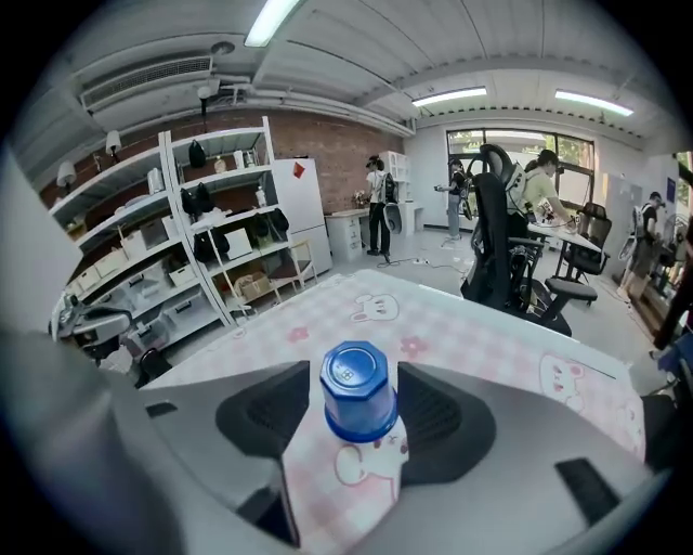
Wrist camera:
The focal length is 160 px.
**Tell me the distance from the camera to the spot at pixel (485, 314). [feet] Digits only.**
0.7

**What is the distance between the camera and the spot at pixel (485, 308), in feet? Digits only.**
0.8

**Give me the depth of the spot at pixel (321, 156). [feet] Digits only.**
7.5

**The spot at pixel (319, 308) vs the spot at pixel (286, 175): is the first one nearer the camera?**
yes

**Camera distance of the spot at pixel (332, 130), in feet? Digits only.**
7.4

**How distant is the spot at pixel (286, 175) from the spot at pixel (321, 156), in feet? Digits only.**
3.9

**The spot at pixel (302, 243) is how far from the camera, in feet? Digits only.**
4.6

